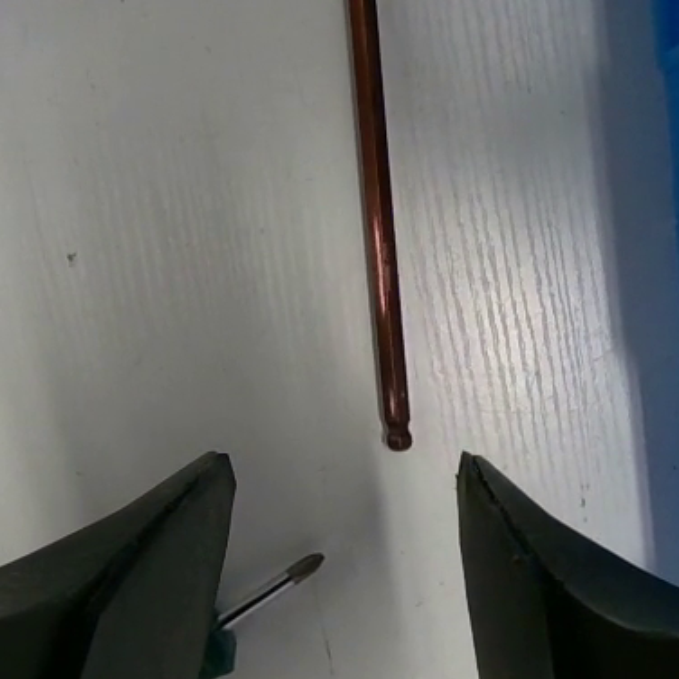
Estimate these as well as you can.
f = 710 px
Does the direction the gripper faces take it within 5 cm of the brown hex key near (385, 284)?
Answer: Yep.
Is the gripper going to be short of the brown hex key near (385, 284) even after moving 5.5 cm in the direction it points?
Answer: Yep.
